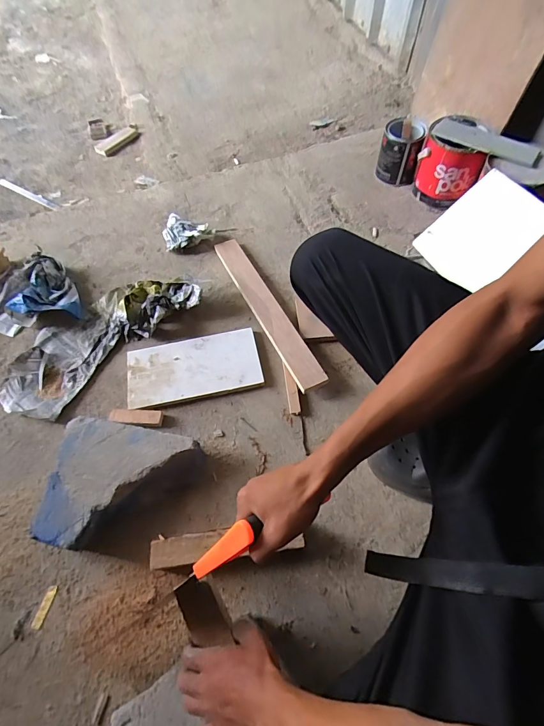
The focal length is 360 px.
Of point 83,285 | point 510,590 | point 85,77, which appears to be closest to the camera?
point 510,590

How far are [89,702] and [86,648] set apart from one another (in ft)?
0.208

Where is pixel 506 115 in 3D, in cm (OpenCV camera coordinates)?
(59.8, -63.1, 93.2)

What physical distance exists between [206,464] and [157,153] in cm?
105.3

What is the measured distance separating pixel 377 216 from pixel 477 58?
499 millimetres

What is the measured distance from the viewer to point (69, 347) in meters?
0.800

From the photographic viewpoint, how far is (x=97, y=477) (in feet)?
1.947

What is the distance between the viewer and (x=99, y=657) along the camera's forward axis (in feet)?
1.769

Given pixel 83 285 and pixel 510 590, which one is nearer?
pixel 510 590

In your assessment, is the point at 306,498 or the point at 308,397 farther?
the point at 308,397

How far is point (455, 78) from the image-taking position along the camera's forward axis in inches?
41.27

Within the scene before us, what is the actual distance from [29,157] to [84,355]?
2.759 feet

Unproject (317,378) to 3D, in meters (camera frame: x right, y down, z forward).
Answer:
(0.087, 0.030, 0.708)

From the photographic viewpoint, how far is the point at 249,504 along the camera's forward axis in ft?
1.208

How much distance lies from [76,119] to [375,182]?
1067 millimetres

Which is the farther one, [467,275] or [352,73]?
[352,73]

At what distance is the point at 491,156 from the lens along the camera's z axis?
850 mm

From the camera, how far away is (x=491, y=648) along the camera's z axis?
0.317m

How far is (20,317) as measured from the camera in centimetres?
81.6

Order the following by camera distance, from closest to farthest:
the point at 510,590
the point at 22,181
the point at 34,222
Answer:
the point at 510,590 < the point at 34,222 < the point at 22,181

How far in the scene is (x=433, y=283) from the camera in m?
0.477

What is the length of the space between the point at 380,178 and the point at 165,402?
2.840 ft

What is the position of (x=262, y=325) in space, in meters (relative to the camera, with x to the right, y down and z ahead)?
(-0.022, -0.083, 0.805)
